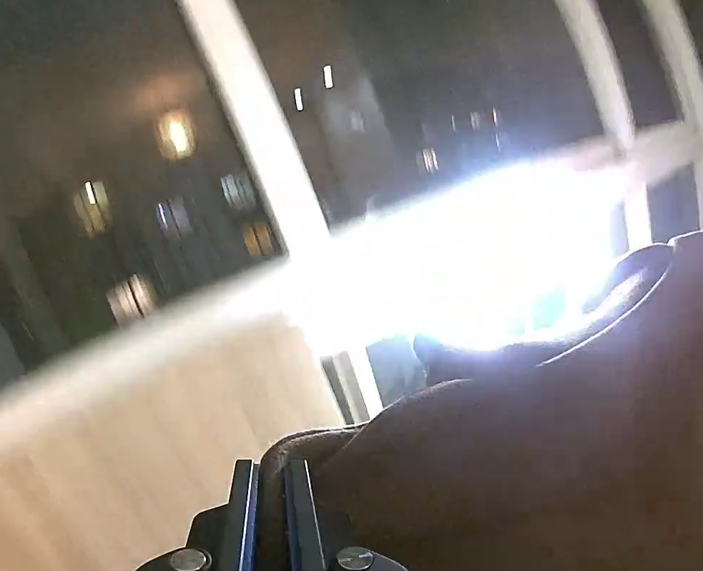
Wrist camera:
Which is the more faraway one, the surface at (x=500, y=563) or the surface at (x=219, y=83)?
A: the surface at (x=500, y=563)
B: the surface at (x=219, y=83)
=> B
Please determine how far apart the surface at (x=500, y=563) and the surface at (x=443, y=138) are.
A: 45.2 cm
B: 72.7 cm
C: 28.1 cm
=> B
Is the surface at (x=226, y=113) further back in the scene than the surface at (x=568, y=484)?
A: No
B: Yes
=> B
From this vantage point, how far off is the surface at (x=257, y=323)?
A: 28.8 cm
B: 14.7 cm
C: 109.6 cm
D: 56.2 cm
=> D
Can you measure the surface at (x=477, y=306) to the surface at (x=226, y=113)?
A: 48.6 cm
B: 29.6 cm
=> A
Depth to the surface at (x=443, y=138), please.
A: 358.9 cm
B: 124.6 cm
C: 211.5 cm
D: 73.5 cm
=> D
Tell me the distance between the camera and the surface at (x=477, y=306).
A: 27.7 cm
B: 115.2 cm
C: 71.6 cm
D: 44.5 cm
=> C
